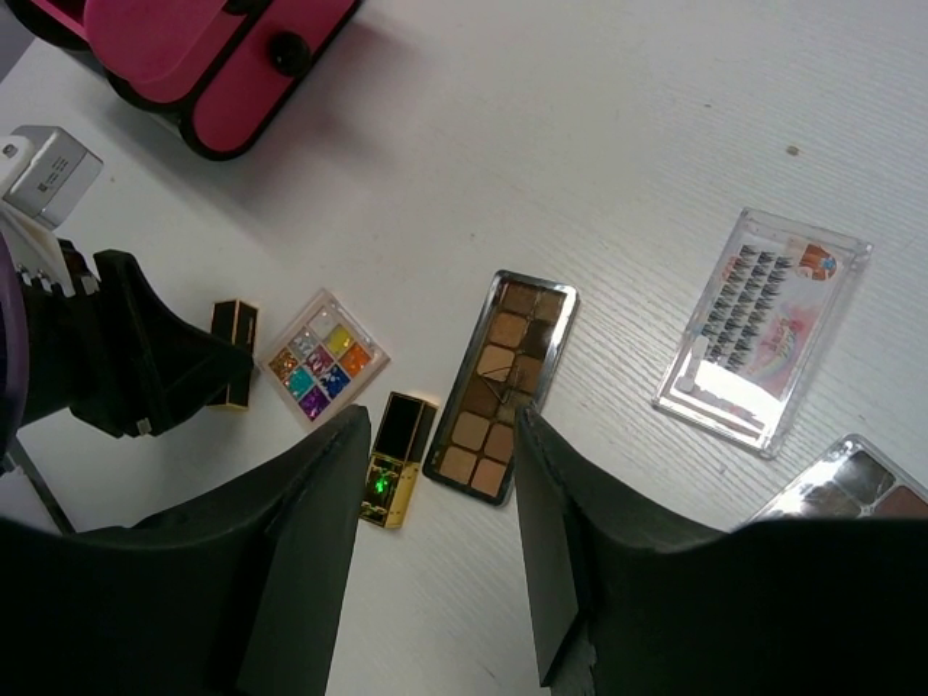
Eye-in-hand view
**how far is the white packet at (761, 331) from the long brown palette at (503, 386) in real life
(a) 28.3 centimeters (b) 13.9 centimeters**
b

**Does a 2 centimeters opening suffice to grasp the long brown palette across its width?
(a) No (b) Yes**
a

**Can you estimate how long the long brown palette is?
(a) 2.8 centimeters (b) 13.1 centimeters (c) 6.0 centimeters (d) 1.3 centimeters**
b

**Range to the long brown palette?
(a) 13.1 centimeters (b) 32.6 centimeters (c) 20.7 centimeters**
b

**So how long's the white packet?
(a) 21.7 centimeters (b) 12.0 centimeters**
b

